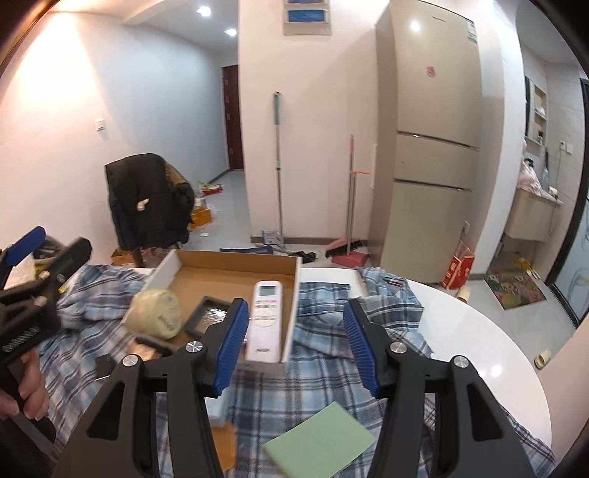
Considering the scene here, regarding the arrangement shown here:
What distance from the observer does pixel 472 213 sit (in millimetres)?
1209

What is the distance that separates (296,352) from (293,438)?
0.384ft

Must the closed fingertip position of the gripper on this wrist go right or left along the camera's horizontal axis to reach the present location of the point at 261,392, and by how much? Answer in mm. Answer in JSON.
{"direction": "left", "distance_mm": 38}

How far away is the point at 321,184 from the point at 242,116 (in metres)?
0.75

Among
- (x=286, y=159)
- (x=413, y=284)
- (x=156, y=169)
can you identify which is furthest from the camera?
(x=286, y=159)

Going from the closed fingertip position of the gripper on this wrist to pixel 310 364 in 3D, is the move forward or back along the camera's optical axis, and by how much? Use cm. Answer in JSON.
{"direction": "forward", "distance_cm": 12.2}

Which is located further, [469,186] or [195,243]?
[195,243]

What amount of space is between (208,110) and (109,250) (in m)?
2.76

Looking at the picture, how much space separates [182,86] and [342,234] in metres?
2.87

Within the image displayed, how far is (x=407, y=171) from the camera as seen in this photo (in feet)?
3.28

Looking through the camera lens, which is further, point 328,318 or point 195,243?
point 195,243

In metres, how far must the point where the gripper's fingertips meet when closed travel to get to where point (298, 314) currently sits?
0.20

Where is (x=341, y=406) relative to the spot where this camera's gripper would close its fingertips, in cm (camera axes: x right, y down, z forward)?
(5.2, 14.2, 7.0)

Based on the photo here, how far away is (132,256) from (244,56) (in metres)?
1.72

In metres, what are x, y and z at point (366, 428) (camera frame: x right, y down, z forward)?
(0.078, 0.194, 0.172)

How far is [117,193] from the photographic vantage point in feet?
3.64

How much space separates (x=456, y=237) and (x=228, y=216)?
2143 mm

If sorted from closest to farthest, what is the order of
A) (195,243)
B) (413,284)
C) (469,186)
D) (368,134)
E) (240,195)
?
(413,284) → (469,186) → (368,134) → (195,243) → (240,195)

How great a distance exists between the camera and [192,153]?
2866 millimetres

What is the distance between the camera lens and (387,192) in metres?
1.16

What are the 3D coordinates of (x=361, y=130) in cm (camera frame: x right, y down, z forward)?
(45.5, -77.2, 133.4)

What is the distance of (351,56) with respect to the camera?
3.490ft

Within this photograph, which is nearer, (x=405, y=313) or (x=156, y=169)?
(x=405, y=313)

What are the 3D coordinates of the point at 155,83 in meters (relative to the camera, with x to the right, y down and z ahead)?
(-1.580, -1.857, 1.722)

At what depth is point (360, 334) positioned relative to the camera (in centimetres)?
8.8

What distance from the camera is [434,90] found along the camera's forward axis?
0.74m

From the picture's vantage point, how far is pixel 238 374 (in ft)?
0.78
